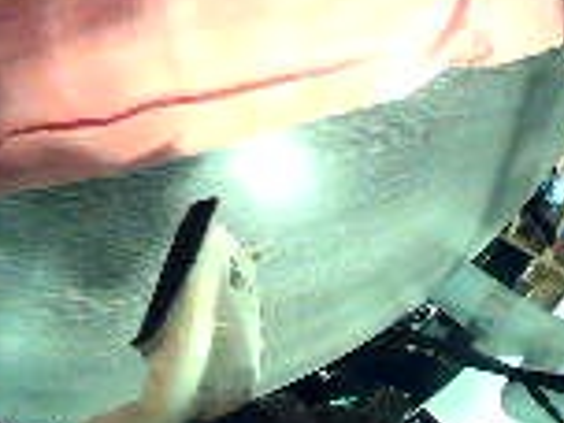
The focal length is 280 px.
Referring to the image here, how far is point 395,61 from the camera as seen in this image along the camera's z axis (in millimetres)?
79

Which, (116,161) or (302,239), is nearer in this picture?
(116,161)

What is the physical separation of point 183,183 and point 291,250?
0.065 m

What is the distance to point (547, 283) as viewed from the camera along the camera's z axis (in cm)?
182.4

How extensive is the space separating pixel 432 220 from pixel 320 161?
132mm

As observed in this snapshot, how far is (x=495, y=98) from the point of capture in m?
0.163

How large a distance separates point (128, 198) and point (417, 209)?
0.168 metres

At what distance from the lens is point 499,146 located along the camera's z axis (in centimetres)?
20.5

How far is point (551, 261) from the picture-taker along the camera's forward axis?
1.755m

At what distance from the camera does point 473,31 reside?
0.283 ft

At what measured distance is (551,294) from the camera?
5.859ft

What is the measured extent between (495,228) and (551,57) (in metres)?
0.233

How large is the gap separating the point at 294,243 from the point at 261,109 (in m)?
0.082

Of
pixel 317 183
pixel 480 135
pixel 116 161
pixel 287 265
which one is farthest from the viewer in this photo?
pixel 480 135

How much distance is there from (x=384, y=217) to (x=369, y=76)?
0.103 meters

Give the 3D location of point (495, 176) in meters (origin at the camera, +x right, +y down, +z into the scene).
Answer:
(0.211, -0.022, 0.233)

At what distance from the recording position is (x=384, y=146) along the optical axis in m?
0.130

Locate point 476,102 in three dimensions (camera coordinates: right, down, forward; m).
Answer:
(0.132, -0.067, 0.152)

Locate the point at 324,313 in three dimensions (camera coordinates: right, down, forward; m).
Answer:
(0.027, 0.071, 0.194)

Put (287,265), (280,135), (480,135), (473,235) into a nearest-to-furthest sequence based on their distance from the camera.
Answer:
(280,135) → (287,265) → (480,135) → (473,235)

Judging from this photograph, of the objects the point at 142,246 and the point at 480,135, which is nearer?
the point at 142,246

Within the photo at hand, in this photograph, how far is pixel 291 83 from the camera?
67 mm

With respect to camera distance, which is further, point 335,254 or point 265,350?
point 265,350
